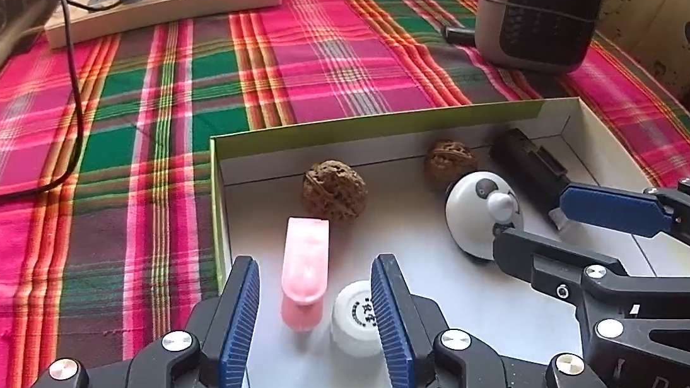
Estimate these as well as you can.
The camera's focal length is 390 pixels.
Question: how wide the pink clip is, in cm?
Answer: 1.7 centimeters

Question: The pink clip: how long, in cm?
Answer: 4.8 centimeters

Question: Give the depth of the white round gadget seen at (483, 206) relative to the camera. (in cm)
Answer: 17.3 centimeters

